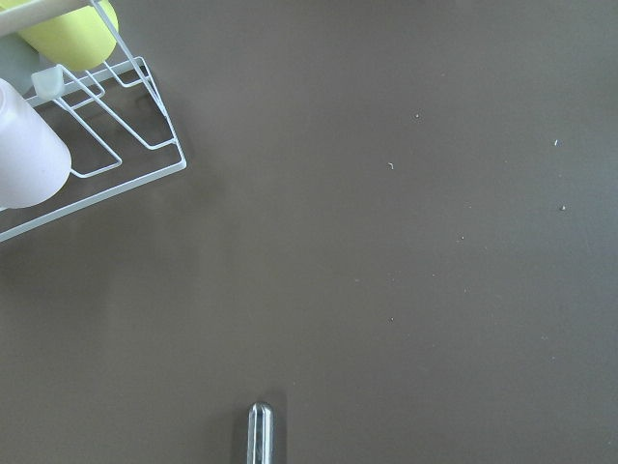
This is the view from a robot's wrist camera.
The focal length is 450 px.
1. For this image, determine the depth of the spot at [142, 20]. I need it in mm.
502 mm or so.
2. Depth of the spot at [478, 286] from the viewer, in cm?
Its depth is about 43.5 cm.
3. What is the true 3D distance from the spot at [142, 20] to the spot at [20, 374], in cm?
Around 38.7 cm, point to point.
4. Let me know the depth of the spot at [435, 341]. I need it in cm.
Maybe 42.2 cm.
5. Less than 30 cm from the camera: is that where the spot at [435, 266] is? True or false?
false
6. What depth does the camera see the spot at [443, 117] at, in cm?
Approximately 47.7 cm.
